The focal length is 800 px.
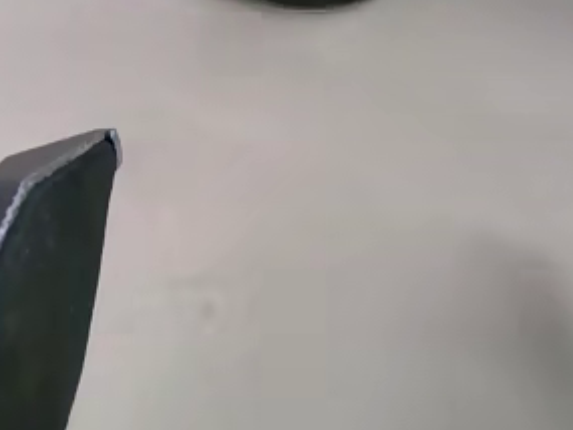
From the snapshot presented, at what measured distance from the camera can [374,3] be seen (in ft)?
0.596

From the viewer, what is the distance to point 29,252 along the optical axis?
0.074m

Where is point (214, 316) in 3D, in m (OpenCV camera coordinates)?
(-0.010, 0.014, 0.120)

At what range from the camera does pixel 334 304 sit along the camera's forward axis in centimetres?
12.2

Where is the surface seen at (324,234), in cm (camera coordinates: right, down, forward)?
(0.6, 0.3, 13.1)

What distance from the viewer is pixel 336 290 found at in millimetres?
124

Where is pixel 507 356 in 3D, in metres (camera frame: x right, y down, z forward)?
(0.031, 0.020, 0.114)

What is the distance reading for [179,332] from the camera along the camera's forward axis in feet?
0.388

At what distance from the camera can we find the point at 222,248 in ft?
0.424

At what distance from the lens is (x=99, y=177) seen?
0.307 ft

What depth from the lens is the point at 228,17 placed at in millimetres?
177

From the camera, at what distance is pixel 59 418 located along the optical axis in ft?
0.268
